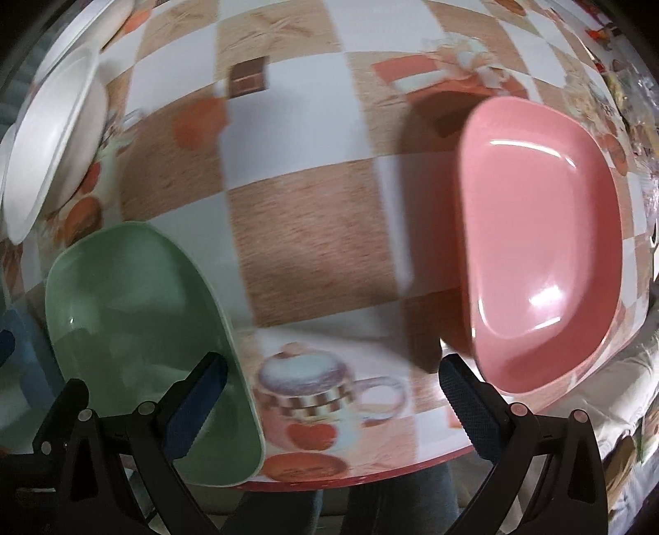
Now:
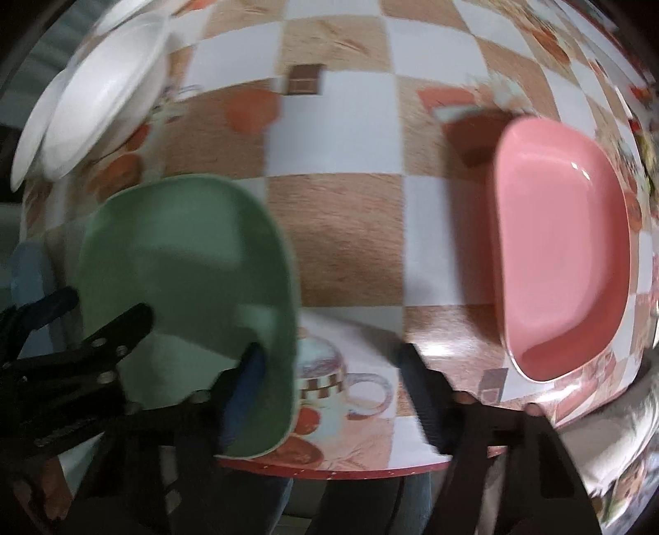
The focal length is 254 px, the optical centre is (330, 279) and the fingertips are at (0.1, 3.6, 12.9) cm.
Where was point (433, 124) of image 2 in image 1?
[396, 97]
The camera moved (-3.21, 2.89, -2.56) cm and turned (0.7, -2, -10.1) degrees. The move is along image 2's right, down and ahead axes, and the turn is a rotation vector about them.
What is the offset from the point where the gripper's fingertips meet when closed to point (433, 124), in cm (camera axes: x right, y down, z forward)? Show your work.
Same point in image 1: (396, 97)
Lens distortion: too large to triangulate
Depth ≈ 11.4 cm
Right of the camera ≈ 5.8 cm
Down from the camera ≈ -8.7 cm
Offset = (right, down, depth) − fingertips = (5.8, -8.7, 11.4) − (0.1, 3.6, 12.9) = (5.7, -12.3, -1.5) cm
Between the fingers? no
